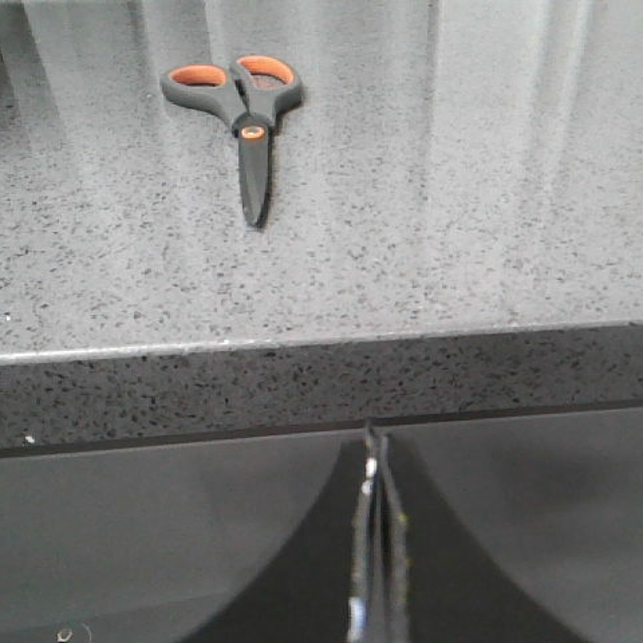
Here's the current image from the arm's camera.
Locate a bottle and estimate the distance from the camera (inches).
Not found

Find the scissors. Give the pixel, then the depth in inches.
(243, 113), 13.7 inches

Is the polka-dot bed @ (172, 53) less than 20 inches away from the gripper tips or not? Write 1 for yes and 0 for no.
No polka-dot bed in view

